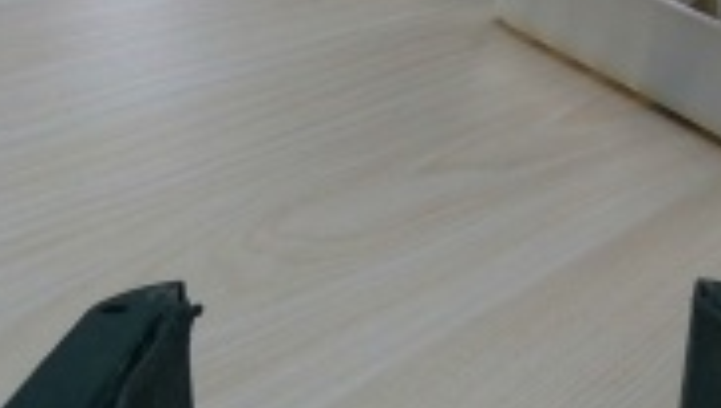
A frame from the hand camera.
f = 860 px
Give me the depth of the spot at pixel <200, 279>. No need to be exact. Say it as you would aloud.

twenty-seven centimetres

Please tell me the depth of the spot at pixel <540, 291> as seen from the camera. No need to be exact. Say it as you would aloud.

twenty-eight centimetres

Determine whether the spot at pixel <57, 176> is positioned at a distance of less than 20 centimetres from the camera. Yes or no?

no

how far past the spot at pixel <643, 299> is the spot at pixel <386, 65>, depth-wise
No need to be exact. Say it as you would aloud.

thirteen centimetres

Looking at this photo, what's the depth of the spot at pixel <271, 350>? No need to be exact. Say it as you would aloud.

twenty-four centimetres

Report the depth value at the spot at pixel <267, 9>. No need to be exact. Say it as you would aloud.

forty-six centimetres

